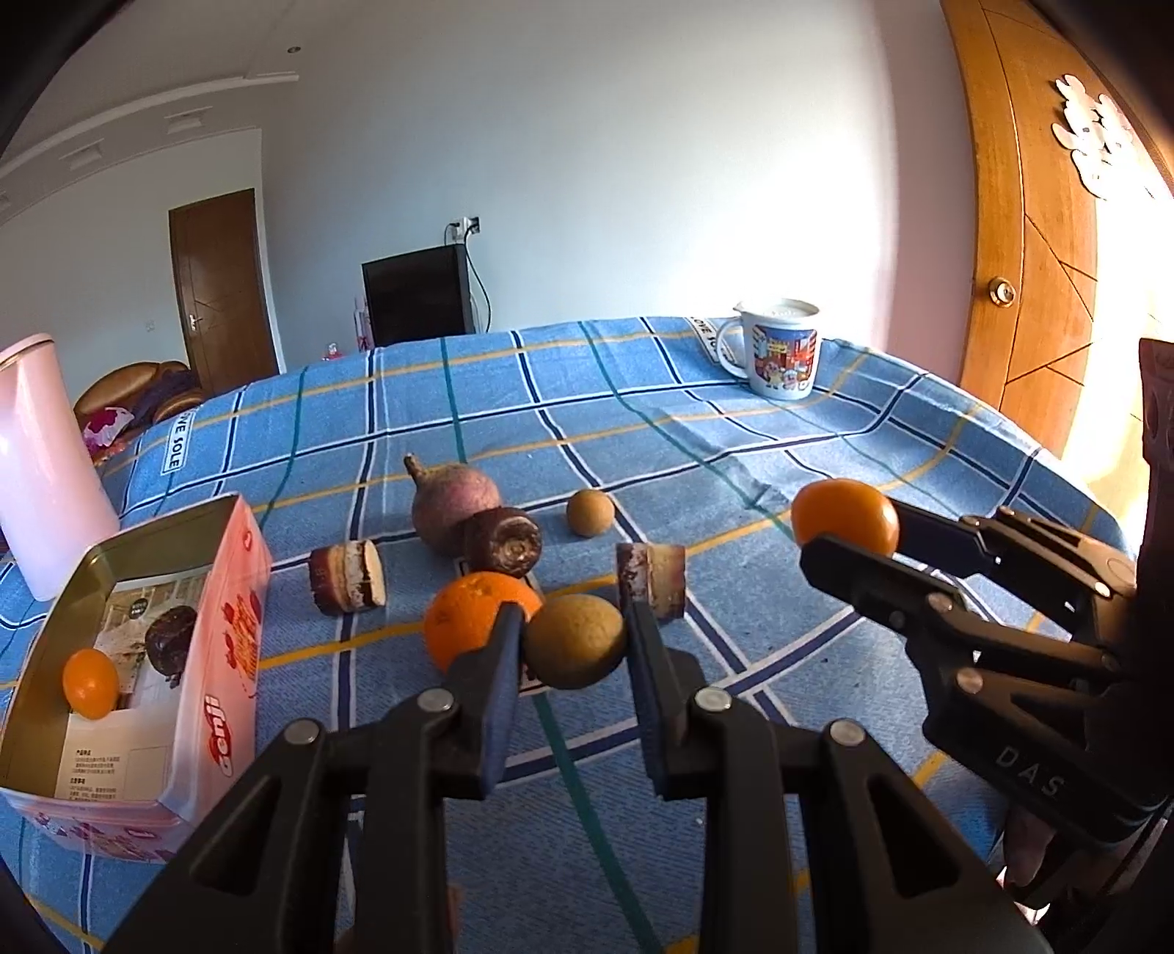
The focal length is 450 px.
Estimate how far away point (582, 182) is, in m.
1.171
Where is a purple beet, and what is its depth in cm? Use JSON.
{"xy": [453, 505], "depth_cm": 21.3}
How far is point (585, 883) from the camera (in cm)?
9.6
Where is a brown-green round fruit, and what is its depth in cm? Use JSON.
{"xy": [574, 641], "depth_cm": 10.4}
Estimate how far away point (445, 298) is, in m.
1.542
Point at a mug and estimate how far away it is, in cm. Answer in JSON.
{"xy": [776, 347], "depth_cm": 40.1}
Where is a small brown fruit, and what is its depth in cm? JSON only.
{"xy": [589, 512], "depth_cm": 23.6}
